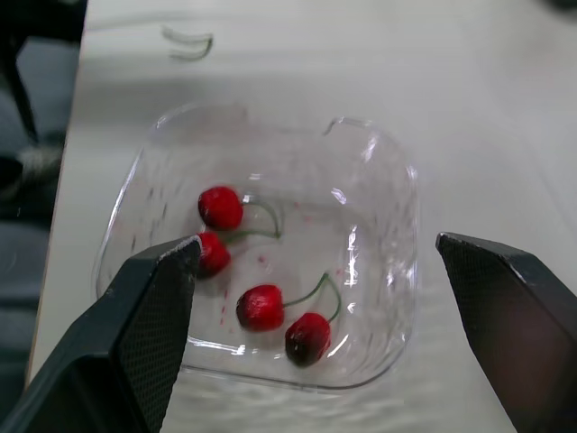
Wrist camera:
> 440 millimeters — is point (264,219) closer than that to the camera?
Yep.
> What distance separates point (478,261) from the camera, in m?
0.081 meters.
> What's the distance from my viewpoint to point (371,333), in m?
0.220 meters.
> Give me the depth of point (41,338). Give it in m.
0.218 meters.
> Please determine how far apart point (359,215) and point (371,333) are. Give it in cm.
8.2 centimeters.
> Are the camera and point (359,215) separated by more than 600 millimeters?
Nope.
